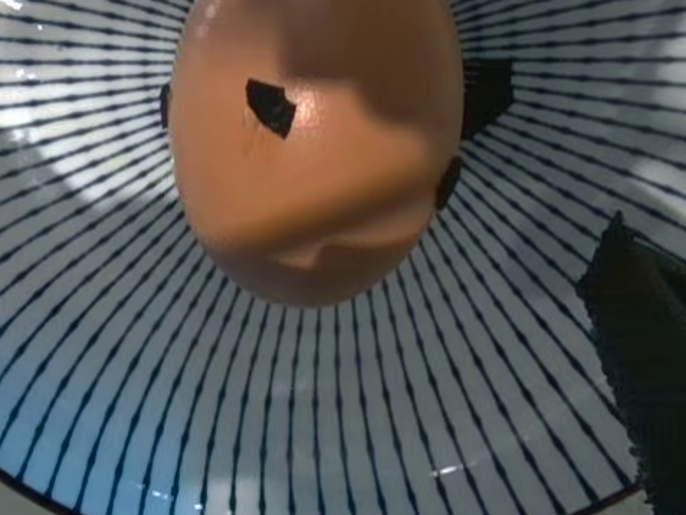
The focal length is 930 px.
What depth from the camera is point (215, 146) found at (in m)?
0.131

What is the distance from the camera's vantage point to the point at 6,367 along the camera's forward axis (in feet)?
0.538

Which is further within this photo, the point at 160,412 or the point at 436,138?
the point at 160,412

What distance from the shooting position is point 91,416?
17.2cm

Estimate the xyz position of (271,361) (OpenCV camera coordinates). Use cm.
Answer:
(-1.5, 2.1, 18.4)

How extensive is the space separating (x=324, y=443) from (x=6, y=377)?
64mm

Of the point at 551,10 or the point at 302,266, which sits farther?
the point at 551,10

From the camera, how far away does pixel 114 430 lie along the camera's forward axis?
0.174 meters

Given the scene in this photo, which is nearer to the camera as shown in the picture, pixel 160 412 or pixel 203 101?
pixel 203 101

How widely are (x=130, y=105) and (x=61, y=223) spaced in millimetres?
26

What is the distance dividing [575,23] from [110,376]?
104mm

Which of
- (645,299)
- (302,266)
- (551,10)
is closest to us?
(645,299)

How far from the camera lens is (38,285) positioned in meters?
0.169

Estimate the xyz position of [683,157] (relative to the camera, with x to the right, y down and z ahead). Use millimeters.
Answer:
(58, -17, 178)

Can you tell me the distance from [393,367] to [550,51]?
2.53 inches

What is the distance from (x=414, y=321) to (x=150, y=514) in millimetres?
63

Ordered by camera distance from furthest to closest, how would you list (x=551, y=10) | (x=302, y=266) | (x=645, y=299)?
1. (x=551, y=10)
2. (x=302, y=266)
3. (x=645, y=299)

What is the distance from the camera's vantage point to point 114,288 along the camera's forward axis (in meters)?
0.174

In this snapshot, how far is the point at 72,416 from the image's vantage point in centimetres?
17.0

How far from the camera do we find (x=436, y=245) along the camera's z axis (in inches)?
7.09

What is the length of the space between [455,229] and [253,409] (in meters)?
0.052

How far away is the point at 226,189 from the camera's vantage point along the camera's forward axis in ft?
0.436

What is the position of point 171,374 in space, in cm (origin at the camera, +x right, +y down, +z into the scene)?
(-3.4, 2.3, 18.0)
